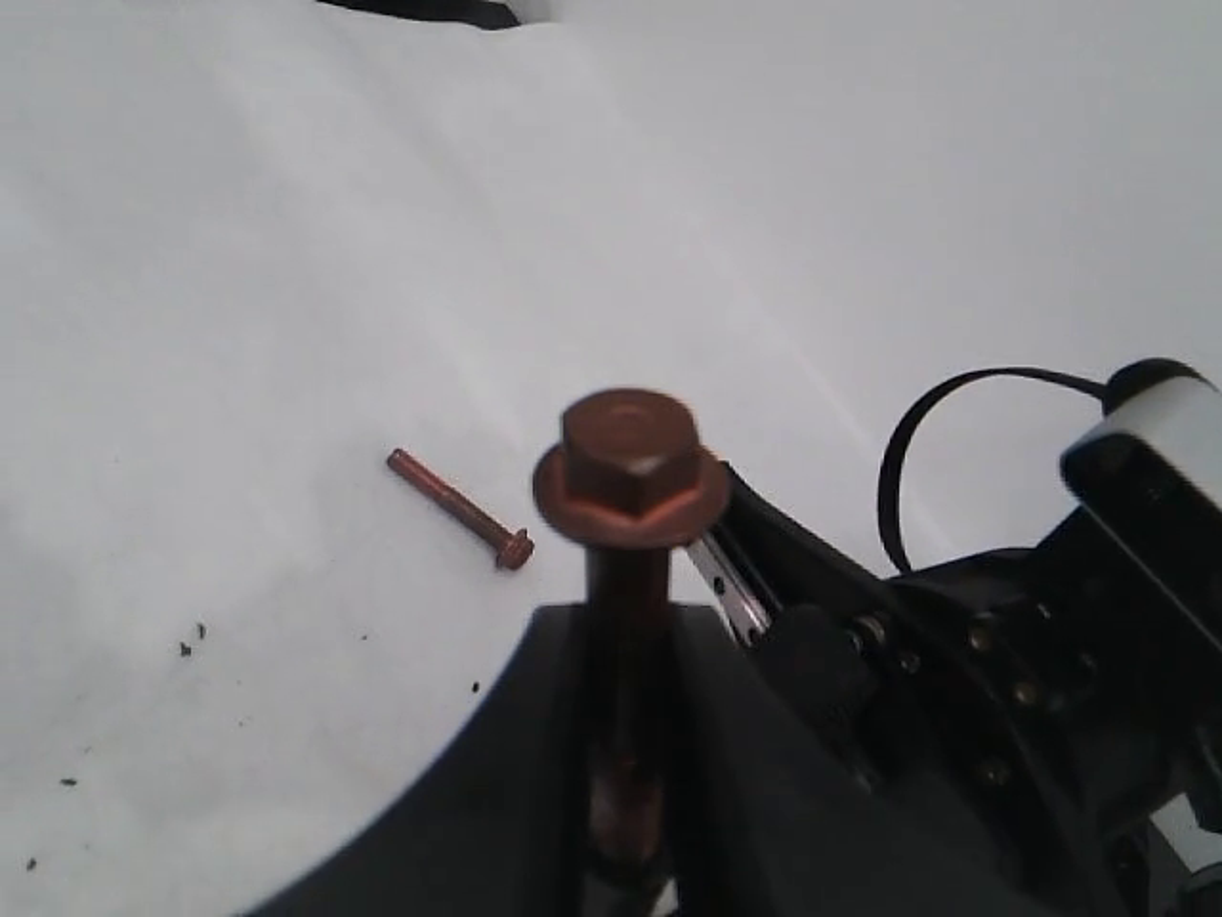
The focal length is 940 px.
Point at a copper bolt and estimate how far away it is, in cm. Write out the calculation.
Position in the image: (510, 545)
Opposite edges: (406, 452), (524, 560)
Size in pixels = sqrt((524 - 406)^2 + (560 - 452)^2) = 160 px
Physical size: about 6.8 cm
Distance from the camera = focal length * physical size / size in pixels = 940 * 6.8 / 160 = 40.0 cm
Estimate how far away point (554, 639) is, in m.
0.104
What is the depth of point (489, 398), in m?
0.464
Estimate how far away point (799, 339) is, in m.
0.757
